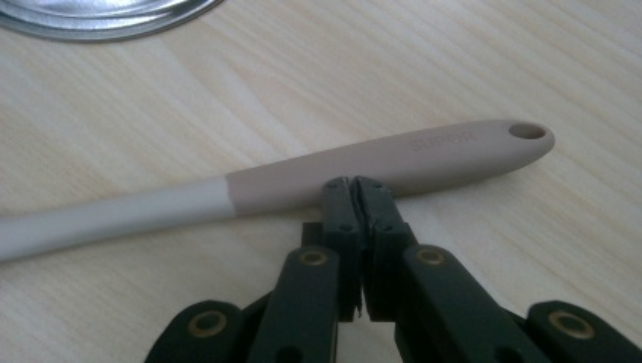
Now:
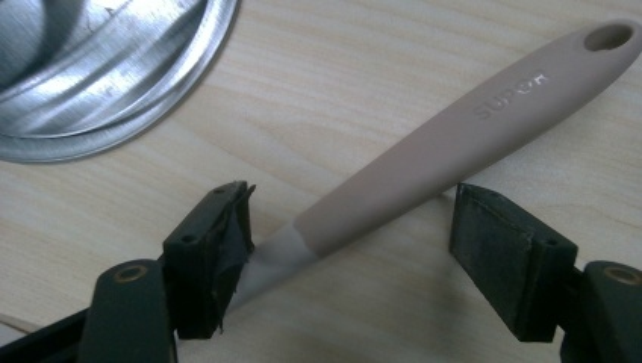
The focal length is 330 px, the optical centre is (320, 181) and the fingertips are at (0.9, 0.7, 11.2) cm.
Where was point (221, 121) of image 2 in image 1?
[203, 54]
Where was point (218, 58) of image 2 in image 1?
[219, 4]
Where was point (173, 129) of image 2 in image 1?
[157, 45]
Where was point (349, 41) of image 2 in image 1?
[332, 29]
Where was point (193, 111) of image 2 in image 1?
[180, 37]
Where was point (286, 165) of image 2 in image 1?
[246, 107]
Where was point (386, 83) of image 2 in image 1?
[352, 70]
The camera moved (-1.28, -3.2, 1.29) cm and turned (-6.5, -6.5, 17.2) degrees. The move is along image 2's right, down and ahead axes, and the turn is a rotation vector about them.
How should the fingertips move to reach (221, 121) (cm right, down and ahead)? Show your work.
Same point in image 1: (203, 54)
Lens distortion: small
Corrected for the turn = (203, 54) rotated by (6.5, 6.5, -17.2) degrees = (201, 51)
Parallax in y = 51 − 121 = -70 px
Pixels from centre = 51 − 181 = -130 px
Depth = (focal length × move down − pixels from centre × move ahead) ÷ parallax = (330 × (-3.2) − (-130) × 1.29) ÷ (-70) = (-1056 − (-167.7)) ÷ (-70) = -888.3 ÷ (-70) = 12.7 cm
Right of the camera = (x − centre x) × depth ÷ focal length = (221 − 320) × 12.7 ÷ 330 = -3.8 cm
Down from the camera = (y − centre y) × depth ÷ focal length = (121 − 181) × 12.7 ÷ 330 = -2.3 cm
From the fingertips = (right, down, depth) − fingertips = (-3.8, -2.3, 12.7) − (0.9, 0.7, 11.2) = (-4.7, -3.0, 1.5) cm
Would the fingertips close on that exact spot? no
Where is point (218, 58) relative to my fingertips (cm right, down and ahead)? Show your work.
Same point in image 1: (219, 4)
Lens distortion: small
Corrected for the turn = (219, 4) rotated by (6.5, 6.5, -17.2) degrees = (199, -5)
Parallax in y = -5 − 58 = -63 px
Pixels from centre = -5 − 181 = -186 px
Depth = (focal length × move down − pixels from centre × move ahead) ÷ parallax = (330 × (-3.2) − (-186) × 1.29) ÷ (-63) = (-1056 − (-239.94)) ÷ (-63) = -816.06 ÷ (-63) = 13.0 cm
Right of the camera = (x − centre x) × depth ÷ focal length = (218 − 320) × 13.0 ÷ 330 = -4.0 cm
Down from the camera = (y − centre y) × depth ÷ focal length = (58 − 181) × 13.0 ÷ 330 = -4.8 cm
From the fingertips = (right, down, depth) − fingertips = (-4.0, -4.8, 13.0) − (0.9, 0.7, 11.2) = (-4.9, -5.5, 1.8) cm
Would the fingertips close on that exact spot? no
